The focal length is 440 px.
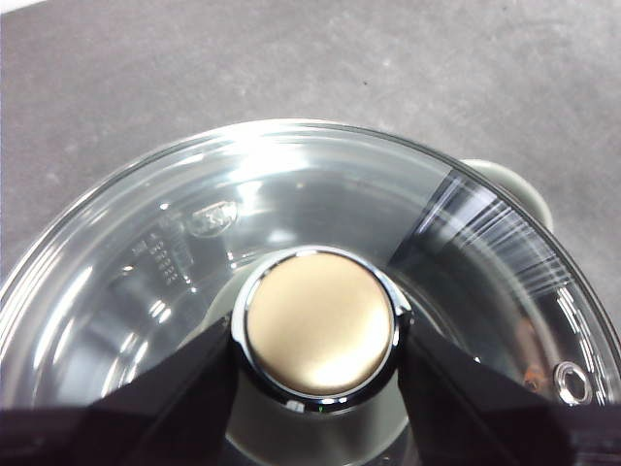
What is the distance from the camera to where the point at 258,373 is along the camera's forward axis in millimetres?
106

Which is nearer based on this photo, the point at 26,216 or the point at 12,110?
the point at 26,216

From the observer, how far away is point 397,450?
14.4 centimetres

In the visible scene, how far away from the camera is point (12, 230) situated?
34.0 cm

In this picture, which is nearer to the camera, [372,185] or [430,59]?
[372,185]

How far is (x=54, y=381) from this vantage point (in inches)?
6.85

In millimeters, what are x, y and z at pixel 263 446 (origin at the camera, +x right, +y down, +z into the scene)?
(-14, 57, 118)

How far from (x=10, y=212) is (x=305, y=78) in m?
0.29

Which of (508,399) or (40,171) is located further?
(40,171)

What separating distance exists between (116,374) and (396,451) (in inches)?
4.99

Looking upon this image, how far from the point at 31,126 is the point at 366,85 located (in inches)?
12.35

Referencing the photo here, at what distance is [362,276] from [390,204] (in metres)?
0.10

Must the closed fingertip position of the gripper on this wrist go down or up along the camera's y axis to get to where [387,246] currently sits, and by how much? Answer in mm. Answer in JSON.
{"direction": "up", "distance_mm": 21}

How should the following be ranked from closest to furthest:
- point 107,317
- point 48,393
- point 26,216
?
1. point 48,393
2. point 107,317
3. point 26,216

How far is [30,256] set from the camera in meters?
0.18

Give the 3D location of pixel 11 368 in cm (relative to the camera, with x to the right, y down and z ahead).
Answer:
(-11.4, 5.0, 16.4)

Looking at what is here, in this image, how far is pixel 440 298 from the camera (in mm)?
216

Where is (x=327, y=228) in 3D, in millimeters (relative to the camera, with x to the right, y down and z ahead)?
(5, -2, 218)

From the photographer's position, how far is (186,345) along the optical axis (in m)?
0.11

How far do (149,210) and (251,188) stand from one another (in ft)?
0.15

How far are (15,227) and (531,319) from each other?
1.185ft

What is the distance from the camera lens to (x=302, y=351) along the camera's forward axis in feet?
0.35

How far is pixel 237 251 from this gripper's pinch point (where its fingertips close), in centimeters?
9.3

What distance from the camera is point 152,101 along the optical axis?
0.42m

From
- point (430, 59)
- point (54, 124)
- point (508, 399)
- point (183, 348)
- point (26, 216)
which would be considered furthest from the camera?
point (430, 59)

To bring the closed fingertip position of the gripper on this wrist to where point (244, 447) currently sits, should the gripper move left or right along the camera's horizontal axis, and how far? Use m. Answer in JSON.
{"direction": "left", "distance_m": 0.020}

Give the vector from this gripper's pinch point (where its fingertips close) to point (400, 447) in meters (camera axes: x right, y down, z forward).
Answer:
(0.027, 0.043, 0.011)
